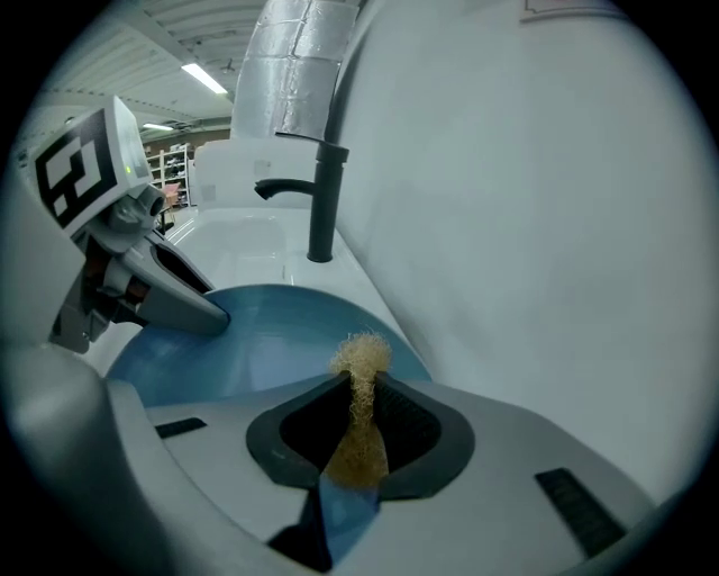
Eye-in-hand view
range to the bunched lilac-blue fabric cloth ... No bunched lilac-blue fabric cloth in view.
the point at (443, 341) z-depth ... 161 millimeters.
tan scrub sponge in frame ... Yes.
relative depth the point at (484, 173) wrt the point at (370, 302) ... -99 millimeters.
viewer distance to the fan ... No fan in this image.
